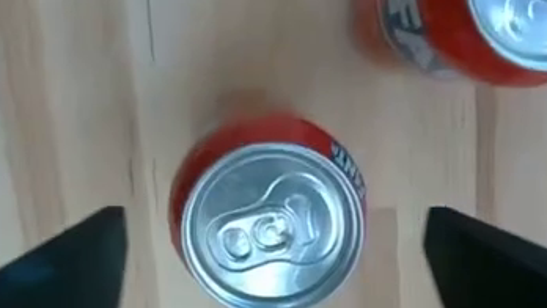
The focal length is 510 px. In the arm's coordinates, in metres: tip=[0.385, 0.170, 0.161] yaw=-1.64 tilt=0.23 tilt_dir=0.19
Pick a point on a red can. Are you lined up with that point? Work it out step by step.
Red can: pixel (271, 228)
Spot straight below the gripper: (285, 188)
Error right in the image ≈ -0.004 m
Error up in the image ≈ -0.012 m
Image right, in the arm's axes = (cos(yaw), sin(yaw)) = (cos(-1.64), sin(-1.64)) = (-0.069, -0.998)
Image up, in the arm's axes = (-sin(yaw), cos(yaw)) = (0.998, -0.069)
Move = error right · image right + error up · image up = -0.004 · (-0.069, -0.998) + (-0.012) · (0.998, -0.069) = (-0.012, 0.005) m
Goal = tip + move = (0.385, 0.170) + (-0.012, 0.005) = (0.373, 0.175) m
Distance to move = √((-0.012)² + 0.005²) = 0.013 m
Lined up (within 0.02 m)? 0.013 < 0.02, so yes
